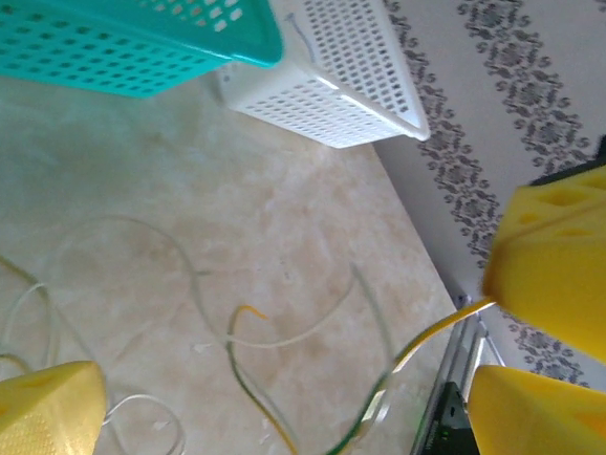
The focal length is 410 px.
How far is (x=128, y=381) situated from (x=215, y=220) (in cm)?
13.4

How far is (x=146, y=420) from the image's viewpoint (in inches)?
8.60

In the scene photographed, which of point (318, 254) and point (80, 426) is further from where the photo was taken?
point (318, 254)

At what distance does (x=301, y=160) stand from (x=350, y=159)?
0.382ft

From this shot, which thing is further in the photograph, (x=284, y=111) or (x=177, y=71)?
(x=284, y=111)

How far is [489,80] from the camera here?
596 mm

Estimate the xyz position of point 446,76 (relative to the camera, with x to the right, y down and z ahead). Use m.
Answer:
(0.211, -0.224, 0.619)

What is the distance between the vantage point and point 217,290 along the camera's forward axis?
0.291 metres

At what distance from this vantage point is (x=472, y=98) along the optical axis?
2.006 feet

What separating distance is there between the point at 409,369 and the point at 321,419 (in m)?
0.171

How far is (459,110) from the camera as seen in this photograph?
2.049ft

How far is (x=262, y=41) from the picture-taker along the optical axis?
26.4cm

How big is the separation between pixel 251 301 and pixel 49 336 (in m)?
0.144

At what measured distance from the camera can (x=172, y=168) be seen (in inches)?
11.84

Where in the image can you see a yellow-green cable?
(416, 346)

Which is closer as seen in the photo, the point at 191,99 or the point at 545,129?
the point at 191,99

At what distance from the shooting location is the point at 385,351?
43.4 cm

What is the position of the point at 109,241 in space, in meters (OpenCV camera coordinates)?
(-0.116, 0.008, 0.240)
